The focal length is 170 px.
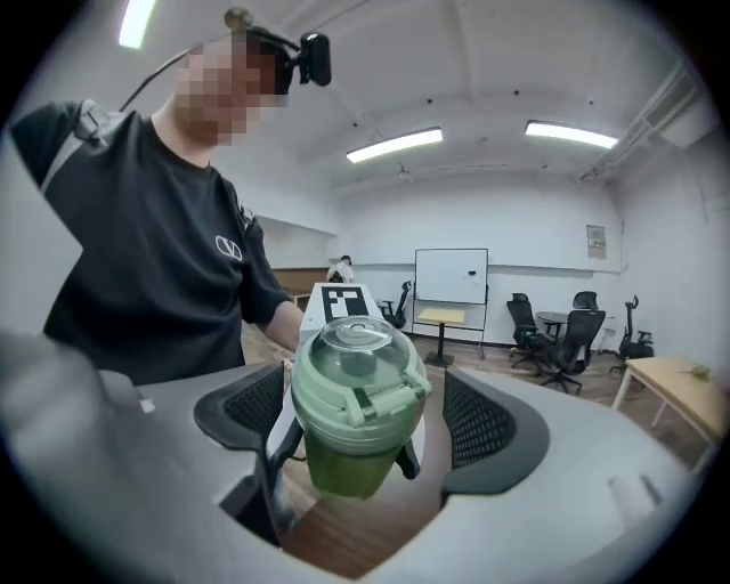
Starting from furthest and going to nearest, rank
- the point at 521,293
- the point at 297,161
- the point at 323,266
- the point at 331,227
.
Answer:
the point at 323,266, the point at 331,227, the point at 297,161, the point at 521,293

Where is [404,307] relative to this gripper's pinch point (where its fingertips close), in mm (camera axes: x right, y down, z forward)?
(811, 399, 3206)

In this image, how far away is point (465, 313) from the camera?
278.6 cm

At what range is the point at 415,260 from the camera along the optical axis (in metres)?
3.113

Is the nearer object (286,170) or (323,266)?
(286,170)

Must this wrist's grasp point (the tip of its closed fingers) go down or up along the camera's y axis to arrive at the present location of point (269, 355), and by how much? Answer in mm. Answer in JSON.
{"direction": "down", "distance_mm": 1130}

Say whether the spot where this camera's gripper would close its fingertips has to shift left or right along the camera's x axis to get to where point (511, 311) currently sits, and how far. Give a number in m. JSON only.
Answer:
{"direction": "right", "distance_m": 2.408}

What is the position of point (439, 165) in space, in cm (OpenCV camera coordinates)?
(132.7, -206.4, 250.6)

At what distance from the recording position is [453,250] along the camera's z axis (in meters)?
2.740

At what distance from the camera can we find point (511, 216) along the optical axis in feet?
7.541

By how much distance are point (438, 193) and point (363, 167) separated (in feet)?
5.123

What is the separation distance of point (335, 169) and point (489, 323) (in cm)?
421.9

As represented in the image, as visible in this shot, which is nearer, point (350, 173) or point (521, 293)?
point (521, 293)

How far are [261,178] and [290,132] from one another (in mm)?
883

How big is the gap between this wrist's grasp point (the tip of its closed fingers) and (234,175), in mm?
2927

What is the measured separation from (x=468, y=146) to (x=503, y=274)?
222.2cm

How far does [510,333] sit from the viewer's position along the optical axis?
2.471 m

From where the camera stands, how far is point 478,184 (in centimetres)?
251.0

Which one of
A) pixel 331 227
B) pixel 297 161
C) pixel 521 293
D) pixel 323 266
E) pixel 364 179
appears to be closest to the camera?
pixel 521 293

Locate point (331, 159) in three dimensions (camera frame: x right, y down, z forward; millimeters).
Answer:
(-609, -2380, 2818)

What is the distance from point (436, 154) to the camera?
8.011 feet

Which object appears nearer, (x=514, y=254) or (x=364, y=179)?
(x=514, y=254)

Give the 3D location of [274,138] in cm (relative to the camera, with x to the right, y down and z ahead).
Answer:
(-148.7, -243.6, 216.1)

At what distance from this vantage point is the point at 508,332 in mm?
2492

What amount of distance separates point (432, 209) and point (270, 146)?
3.073 meters

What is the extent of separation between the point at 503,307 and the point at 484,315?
1.298 feet

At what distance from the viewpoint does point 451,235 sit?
2887 millimetres
